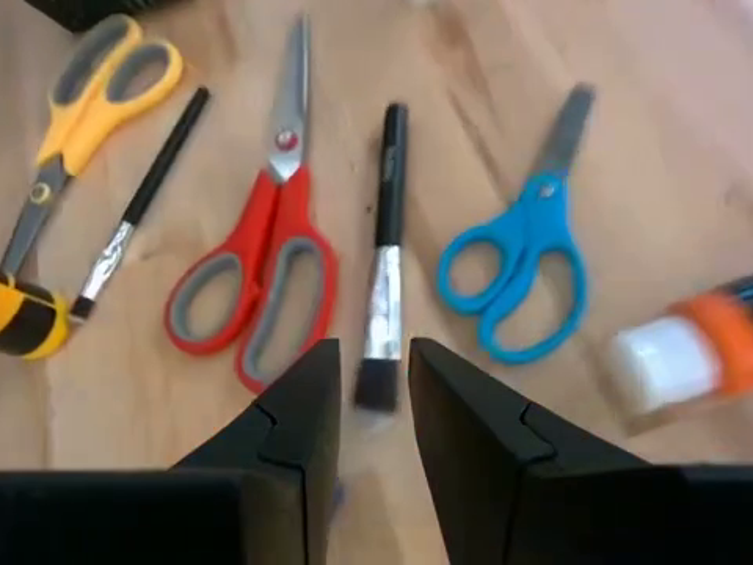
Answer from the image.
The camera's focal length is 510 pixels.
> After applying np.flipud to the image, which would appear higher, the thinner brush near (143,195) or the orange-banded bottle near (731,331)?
the orange-banded bottle
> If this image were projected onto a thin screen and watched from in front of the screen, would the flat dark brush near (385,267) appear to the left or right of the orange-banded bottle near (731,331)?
left
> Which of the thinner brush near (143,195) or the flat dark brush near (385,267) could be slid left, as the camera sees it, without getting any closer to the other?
the thinner brush
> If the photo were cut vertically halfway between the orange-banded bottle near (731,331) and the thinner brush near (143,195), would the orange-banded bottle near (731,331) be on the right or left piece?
right
